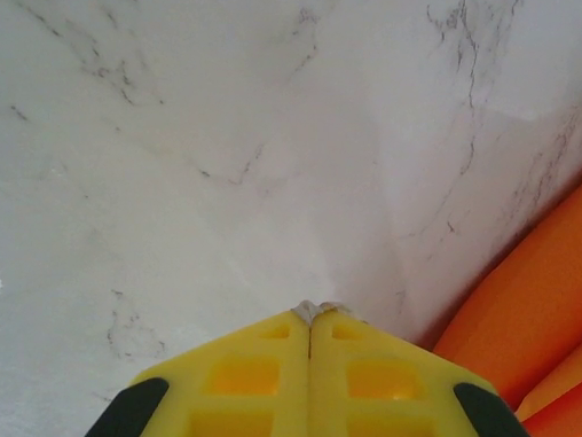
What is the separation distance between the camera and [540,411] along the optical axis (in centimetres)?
25.2

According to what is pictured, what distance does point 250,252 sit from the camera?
132 millimetres

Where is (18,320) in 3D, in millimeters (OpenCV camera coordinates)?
(-60, 23, 102)

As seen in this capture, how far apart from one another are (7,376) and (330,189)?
0.10 metres

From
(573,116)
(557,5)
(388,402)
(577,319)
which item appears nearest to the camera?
(388,402)

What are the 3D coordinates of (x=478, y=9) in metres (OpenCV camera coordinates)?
(0.051, -0.057, 0.118)

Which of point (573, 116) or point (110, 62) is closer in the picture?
point (110, 62)

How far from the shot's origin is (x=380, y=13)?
0.10 metres

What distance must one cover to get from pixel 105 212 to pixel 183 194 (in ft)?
0.06

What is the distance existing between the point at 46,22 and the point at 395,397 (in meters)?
0.08

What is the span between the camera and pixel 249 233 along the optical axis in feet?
0.41

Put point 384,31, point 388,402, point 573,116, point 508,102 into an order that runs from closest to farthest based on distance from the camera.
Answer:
1. point 388,402
2. point 384,31
3. point 508,102
4. point 573,116

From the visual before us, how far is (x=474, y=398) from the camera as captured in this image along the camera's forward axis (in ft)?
0.20

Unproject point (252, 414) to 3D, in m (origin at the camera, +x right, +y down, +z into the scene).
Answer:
(-0.005, 0.026, 0.060)

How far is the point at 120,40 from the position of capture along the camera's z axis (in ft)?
0.25

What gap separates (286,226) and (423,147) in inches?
2.08

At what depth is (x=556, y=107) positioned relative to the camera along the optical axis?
0.18m

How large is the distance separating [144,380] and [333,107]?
2.98 inches

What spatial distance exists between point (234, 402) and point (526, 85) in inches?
5.96

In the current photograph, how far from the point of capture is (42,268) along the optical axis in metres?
0.10

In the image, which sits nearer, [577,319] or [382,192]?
[382,192]

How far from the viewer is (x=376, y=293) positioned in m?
0.20

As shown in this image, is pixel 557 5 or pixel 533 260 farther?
pixel 533 260
